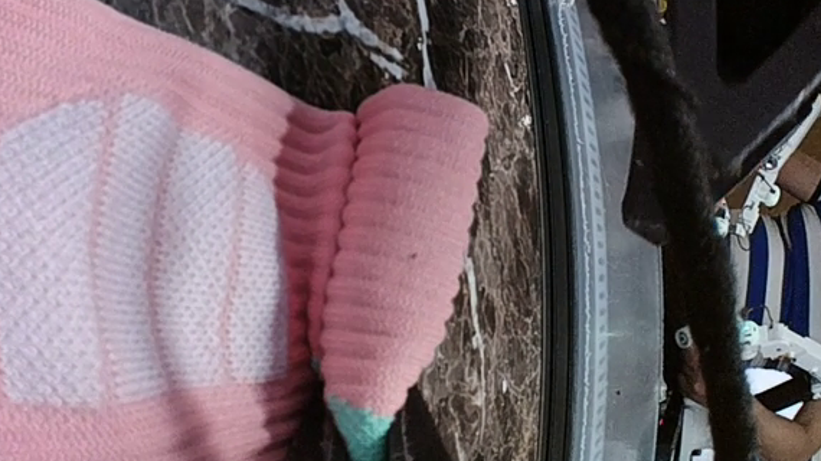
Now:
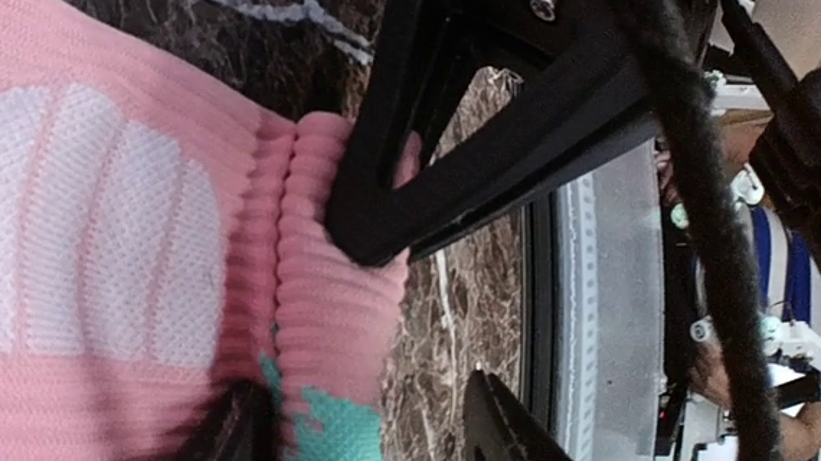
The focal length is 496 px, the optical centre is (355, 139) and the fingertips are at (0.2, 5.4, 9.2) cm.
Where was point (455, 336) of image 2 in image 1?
[485, 355]
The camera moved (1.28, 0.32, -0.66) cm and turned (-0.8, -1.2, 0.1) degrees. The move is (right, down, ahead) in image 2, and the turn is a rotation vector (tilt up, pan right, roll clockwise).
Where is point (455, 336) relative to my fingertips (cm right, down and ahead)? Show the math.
In image 1: (485, 355)
Lens distortion: too large to triangulate
Depth ~ 16.3 cm
Right of the camera ~ 3.5 cm
Down from the camera ~ 7.0 cm
Offset = (right, down, depth) - fingertips = (3.5, 7.0, 16.3) - (0.2, 5.4, 9.2) = (3.3, 1.6, 7.1) cm
Between the fingers? no
